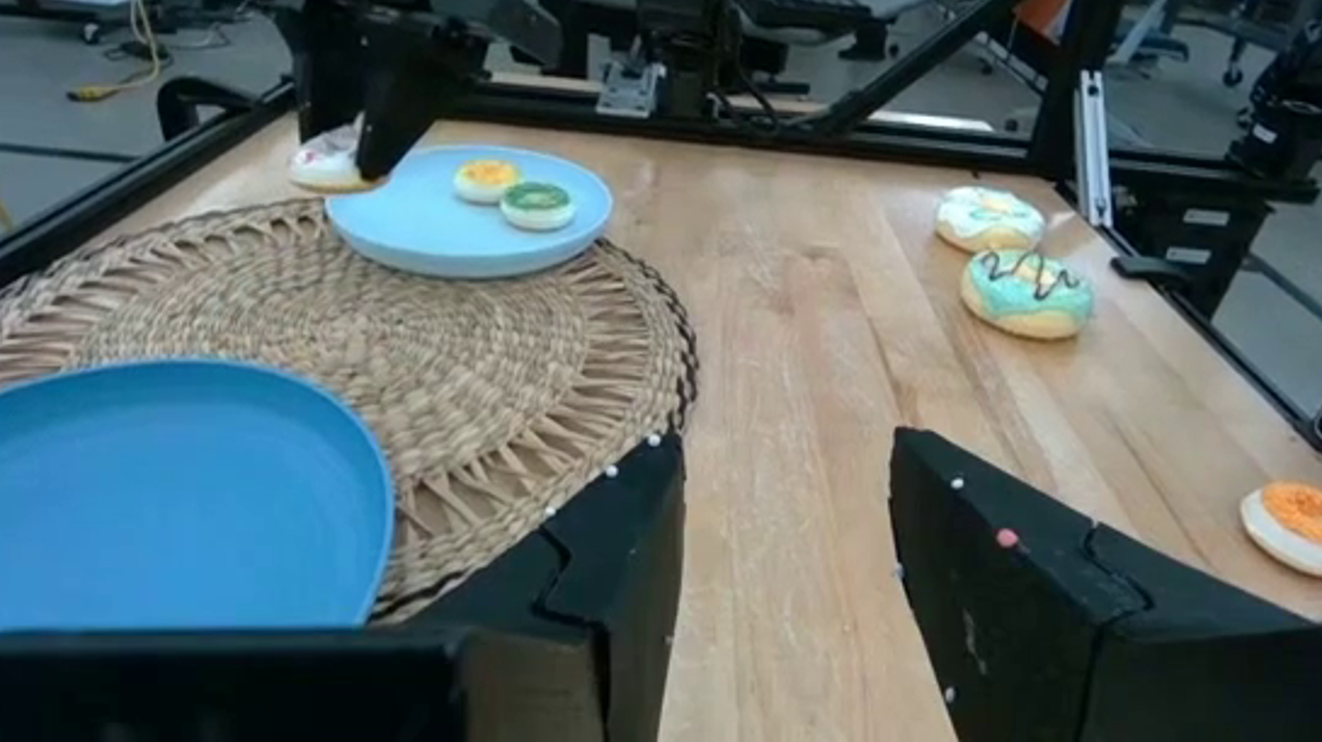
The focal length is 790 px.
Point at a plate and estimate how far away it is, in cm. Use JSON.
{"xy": [413, 229], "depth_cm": 51.1}
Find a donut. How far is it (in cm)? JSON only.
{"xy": [1308, 527], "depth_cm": 33.8}
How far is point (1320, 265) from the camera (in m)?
2.662
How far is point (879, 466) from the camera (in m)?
0.375
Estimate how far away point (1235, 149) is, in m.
0.802
